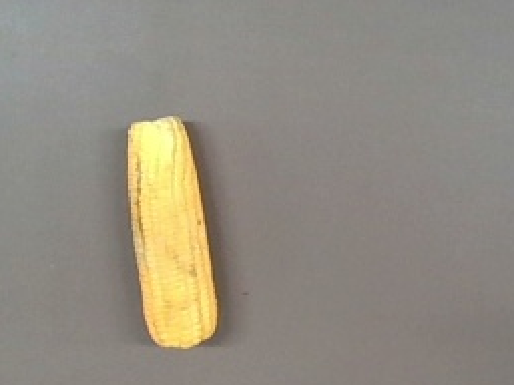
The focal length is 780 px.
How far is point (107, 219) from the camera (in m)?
0.554
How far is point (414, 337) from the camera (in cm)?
56.8
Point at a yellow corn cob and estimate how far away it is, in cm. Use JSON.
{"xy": [169, 225], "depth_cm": 51.4}
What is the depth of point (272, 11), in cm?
52.1
